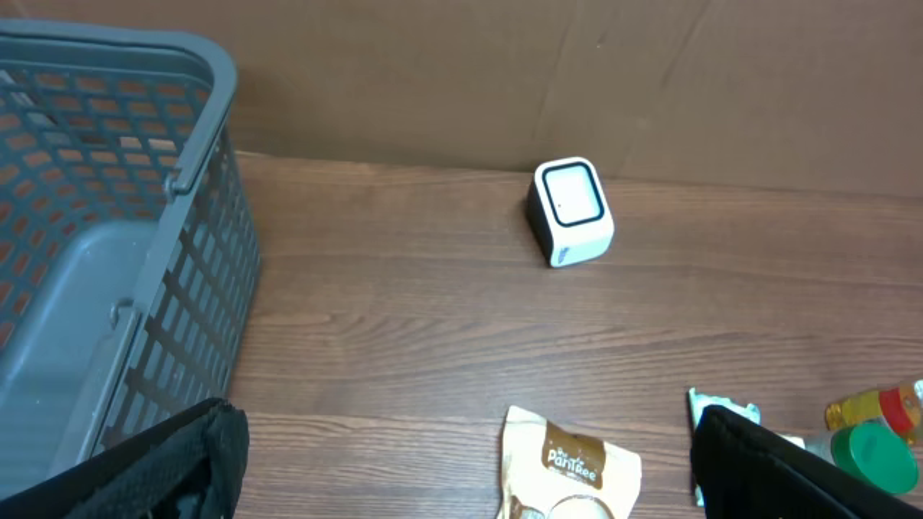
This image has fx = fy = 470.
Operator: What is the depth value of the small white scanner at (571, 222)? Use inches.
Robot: 23.8 in.
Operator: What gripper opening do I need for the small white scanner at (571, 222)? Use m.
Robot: 0.102 m.
